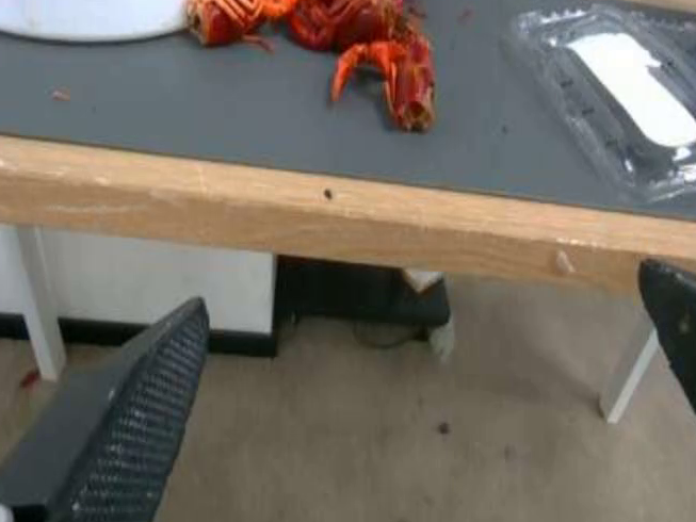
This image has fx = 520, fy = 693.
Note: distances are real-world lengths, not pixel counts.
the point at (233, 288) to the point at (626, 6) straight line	32.5 inches
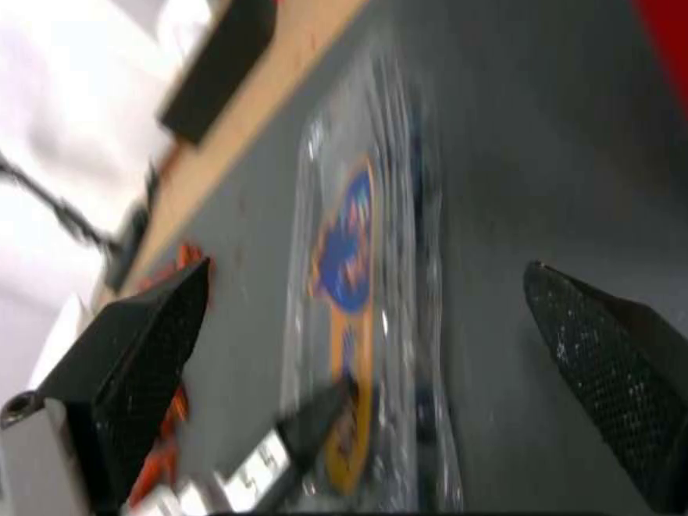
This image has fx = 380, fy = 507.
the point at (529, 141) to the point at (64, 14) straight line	29.7 inches
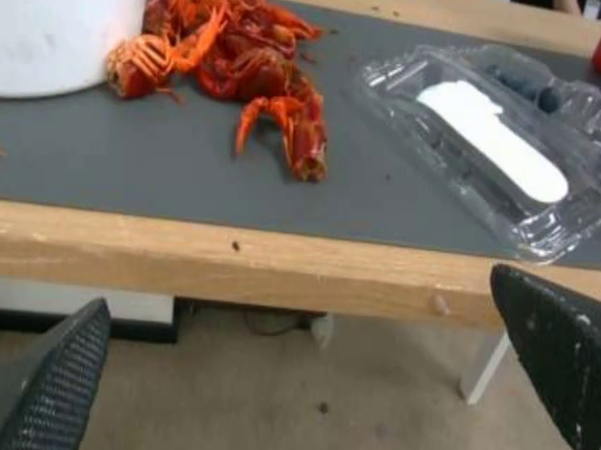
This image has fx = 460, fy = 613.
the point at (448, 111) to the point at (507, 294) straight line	10.8 inches
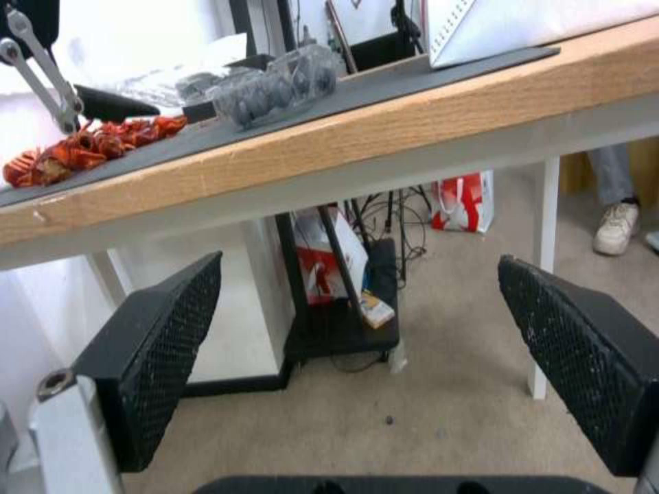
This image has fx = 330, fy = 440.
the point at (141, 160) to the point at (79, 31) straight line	33.3 inches
